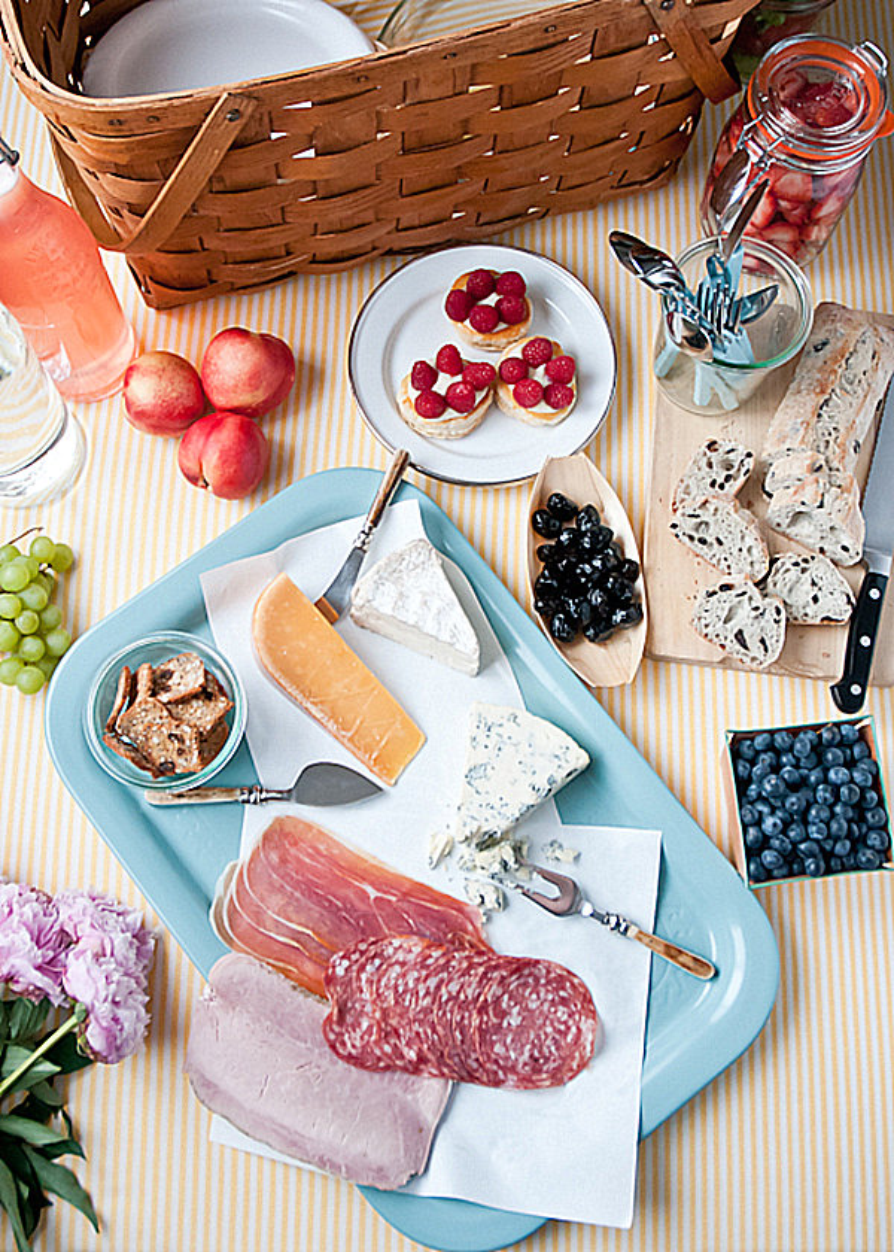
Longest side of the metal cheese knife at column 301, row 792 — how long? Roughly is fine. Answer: Roughly 16 centimetres
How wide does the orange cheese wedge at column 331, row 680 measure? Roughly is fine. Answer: Roughly 5 centimetres
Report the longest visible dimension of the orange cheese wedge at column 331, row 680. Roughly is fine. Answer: Roughly 16 centimetres
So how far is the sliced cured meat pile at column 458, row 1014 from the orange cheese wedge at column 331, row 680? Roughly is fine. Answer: Roughly 24 centimetres
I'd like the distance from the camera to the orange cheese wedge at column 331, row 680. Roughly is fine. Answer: Roughly 119 centimetres
